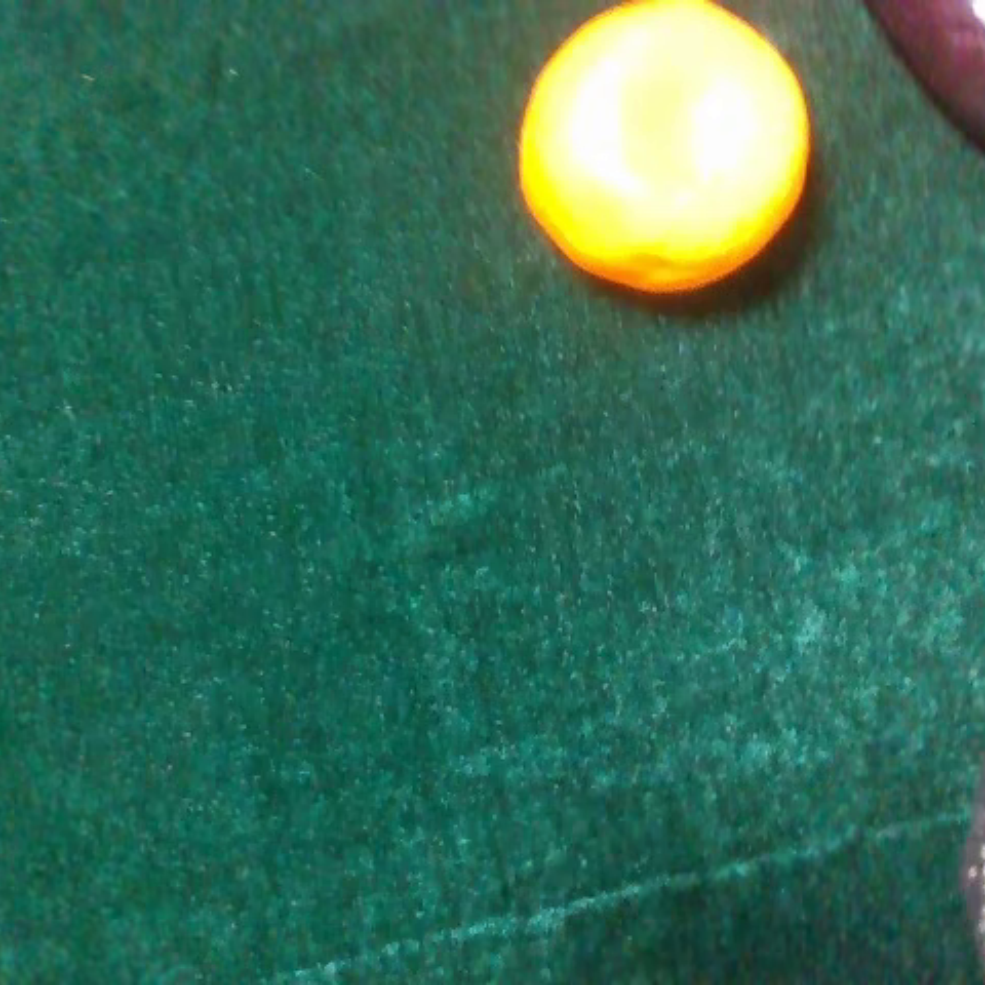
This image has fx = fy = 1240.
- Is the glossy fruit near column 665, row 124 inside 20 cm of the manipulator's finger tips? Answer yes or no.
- No
